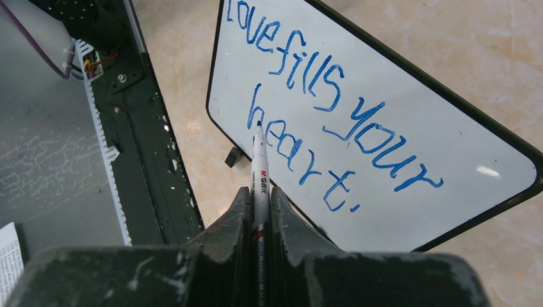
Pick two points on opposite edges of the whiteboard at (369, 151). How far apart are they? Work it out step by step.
True size ≈ 29.7 cm
Endpoints: (215, 46), (475, 224)
Apparent size = √((475 − 215)² + (224 − 46)²) = 315 px
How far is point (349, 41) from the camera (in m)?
0.206
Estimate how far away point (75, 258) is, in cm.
3.3
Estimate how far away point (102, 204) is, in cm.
43.8
